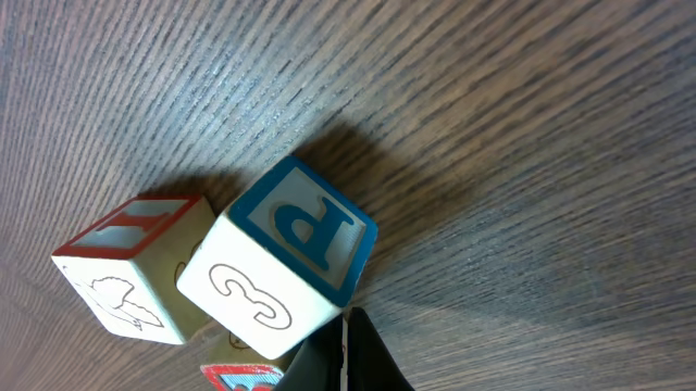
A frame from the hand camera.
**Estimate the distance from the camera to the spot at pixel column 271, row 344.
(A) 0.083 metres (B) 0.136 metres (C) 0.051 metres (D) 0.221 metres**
A

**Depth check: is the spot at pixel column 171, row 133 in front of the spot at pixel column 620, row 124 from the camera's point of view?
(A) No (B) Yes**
A

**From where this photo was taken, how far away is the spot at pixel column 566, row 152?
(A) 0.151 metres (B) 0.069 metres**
B

